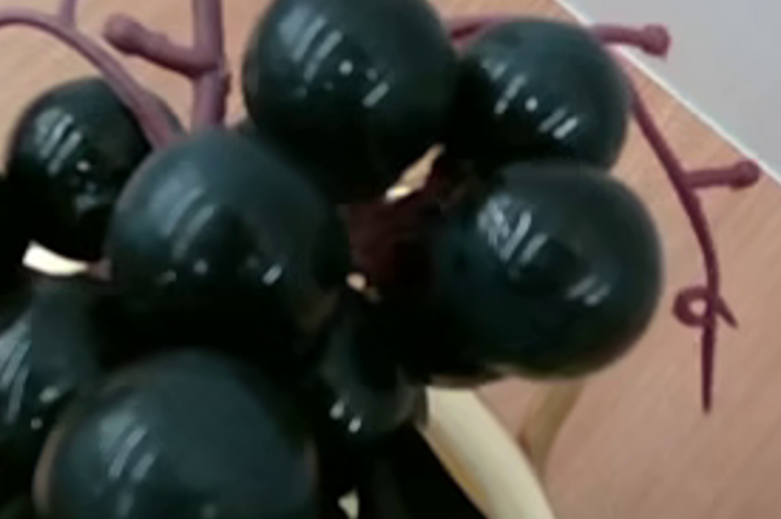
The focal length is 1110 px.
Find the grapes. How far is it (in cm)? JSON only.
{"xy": [254, 248], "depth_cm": 9.5}
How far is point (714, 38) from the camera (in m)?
0.302
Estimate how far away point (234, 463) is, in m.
0.085
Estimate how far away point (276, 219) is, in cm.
9.7
